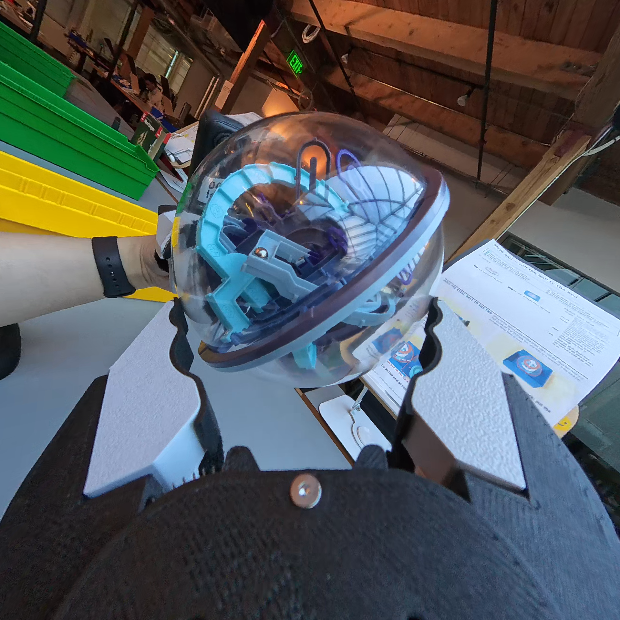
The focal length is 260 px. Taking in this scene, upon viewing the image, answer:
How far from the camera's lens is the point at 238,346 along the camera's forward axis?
10.5 centimetres

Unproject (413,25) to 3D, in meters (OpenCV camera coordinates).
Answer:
(1.167, -3.224, 2.943)

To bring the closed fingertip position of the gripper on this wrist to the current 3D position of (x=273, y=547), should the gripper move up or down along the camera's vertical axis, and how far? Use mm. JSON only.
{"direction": "down", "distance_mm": 53}

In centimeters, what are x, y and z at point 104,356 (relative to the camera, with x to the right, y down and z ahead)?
(-27.8, 6.4, 35.2)

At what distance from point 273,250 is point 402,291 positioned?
53 mm

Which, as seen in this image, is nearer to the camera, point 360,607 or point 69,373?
point 360,607

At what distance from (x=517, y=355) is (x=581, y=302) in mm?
197

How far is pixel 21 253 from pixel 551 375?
67.2cm

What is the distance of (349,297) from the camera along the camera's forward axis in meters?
0.087

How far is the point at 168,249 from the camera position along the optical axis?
15.5cm

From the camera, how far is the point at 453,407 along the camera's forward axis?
7.1cm

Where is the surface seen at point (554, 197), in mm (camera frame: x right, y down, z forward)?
(2908, -1338, 3093)

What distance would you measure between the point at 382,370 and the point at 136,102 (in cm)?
512.1

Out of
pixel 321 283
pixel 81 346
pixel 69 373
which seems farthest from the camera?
pixel 81 346

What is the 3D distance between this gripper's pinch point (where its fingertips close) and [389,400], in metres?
0.383

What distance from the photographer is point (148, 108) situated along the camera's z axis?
388.1cm

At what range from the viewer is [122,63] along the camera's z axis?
13.908ft

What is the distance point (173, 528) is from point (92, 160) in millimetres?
815

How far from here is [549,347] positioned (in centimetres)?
43.1

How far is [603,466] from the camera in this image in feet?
9.811

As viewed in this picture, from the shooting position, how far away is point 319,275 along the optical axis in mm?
99

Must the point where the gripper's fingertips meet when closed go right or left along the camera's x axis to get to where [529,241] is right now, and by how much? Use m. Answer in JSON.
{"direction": "right", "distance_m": 2.804}

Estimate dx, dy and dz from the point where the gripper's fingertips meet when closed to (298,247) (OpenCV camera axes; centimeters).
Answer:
(-0.3, -1.1, -5.2)

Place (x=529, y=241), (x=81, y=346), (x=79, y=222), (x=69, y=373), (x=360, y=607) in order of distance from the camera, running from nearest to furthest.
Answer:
(x=360, y=607)
(x=69, y=373)
(x=81, y=346)
(x=79, y=222)
(x=529, y=241)

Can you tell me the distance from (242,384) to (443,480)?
0.451m

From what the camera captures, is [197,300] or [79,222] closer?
[197,300]

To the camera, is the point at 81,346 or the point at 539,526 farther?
the point at 81,346
